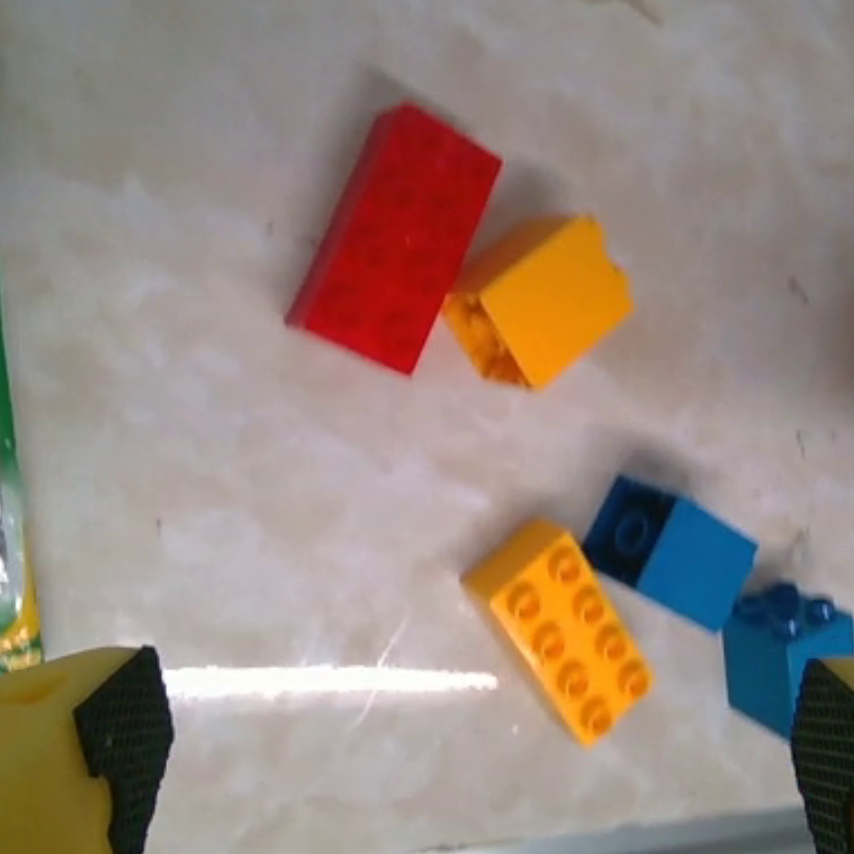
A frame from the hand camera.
On the horizontal axis of the image, the gripper is positioned relative to the blue lego located at (783, 630) on the left.
Carrying the blue brick located at (652, 540) to the blue lego located at (783, 630) means a horizontal move to the right in the frame.
